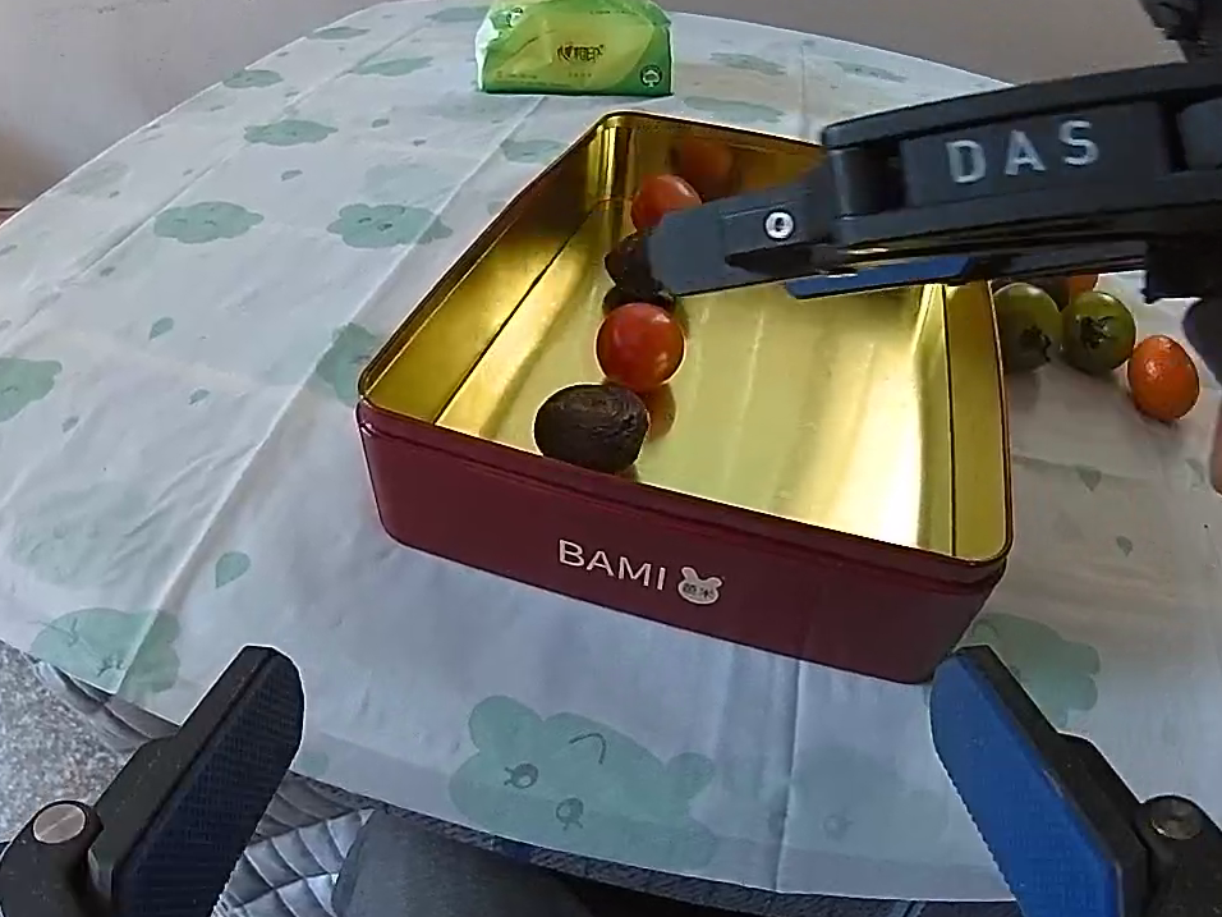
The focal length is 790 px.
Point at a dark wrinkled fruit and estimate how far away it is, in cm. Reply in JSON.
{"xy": [591, 423], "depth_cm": 23.5}
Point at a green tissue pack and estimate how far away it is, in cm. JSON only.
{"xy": [591, 37], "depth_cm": 49.2}
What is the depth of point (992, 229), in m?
0.098
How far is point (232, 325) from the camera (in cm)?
30.1
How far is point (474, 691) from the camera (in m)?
0.193
